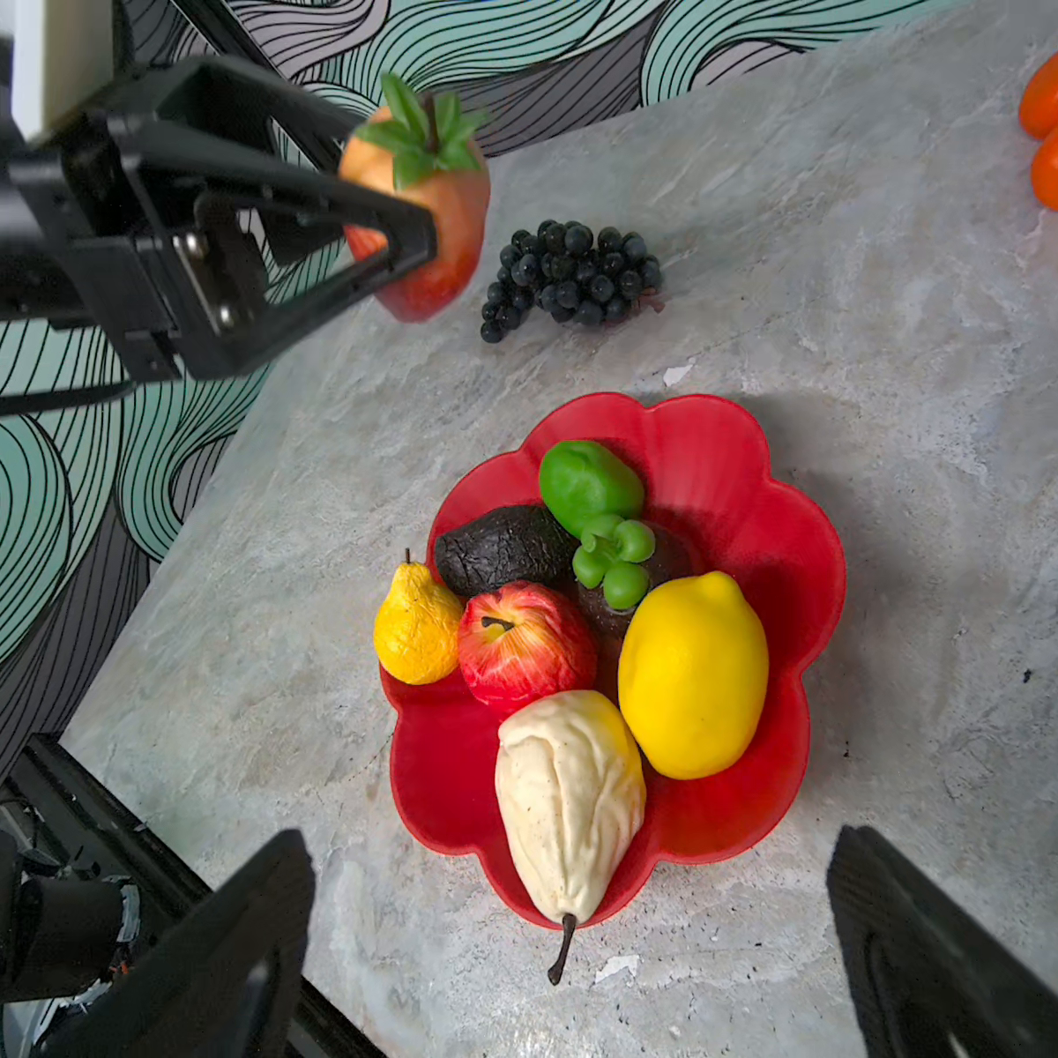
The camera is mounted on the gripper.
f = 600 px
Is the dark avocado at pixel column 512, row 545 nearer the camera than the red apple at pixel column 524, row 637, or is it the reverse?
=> The red apple
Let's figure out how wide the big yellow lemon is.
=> 6.0 centimeters
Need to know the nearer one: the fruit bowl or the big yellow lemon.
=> The big yellow lemon
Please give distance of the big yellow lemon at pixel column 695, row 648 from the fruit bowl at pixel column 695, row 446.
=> 12.7 centimeters
